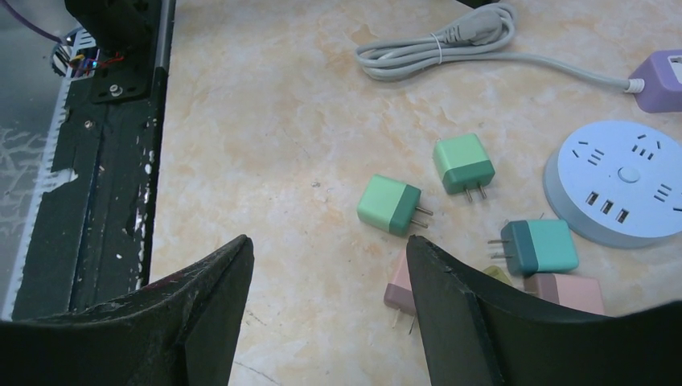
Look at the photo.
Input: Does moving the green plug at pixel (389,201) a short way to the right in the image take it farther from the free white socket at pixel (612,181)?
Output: No
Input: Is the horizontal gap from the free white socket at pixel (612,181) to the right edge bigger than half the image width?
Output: No
